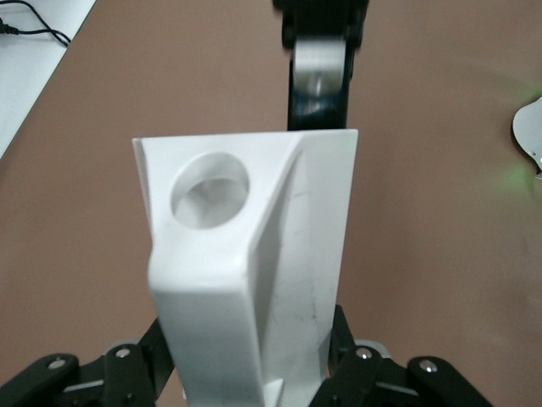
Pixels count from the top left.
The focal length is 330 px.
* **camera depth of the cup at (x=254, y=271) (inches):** 4
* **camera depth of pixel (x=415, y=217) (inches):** 24
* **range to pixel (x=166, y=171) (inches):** 5
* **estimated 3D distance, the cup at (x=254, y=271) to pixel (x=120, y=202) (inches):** 21
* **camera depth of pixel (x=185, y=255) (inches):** 4
